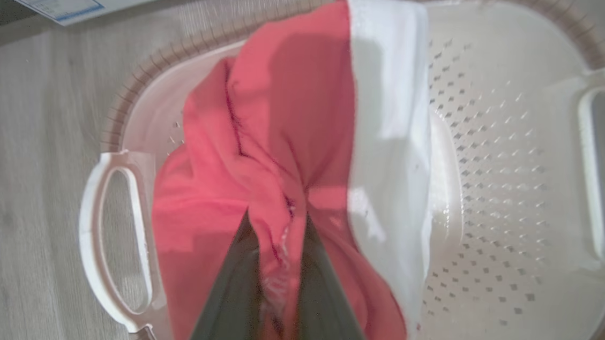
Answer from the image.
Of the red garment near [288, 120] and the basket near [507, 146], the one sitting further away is the basket.
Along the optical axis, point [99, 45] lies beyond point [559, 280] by 0.193m.
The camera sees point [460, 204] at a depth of 0.266m.
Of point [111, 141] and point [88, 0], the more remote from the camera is point [88, 0].
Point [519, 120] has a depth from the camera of 0.185m.
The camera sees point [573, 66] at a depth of 0.143m.
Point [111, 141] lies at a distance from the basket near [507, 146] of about 0.281m.
